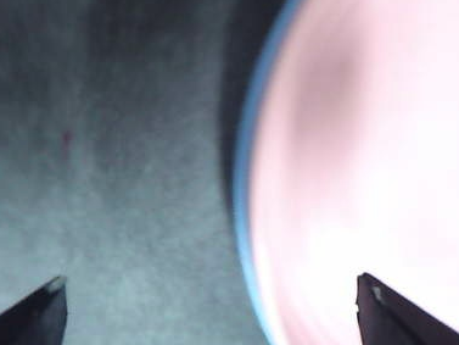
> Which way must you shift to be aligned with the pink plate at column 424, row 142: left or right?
right
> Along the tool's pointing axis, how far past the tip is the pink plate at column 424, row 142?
3.2in
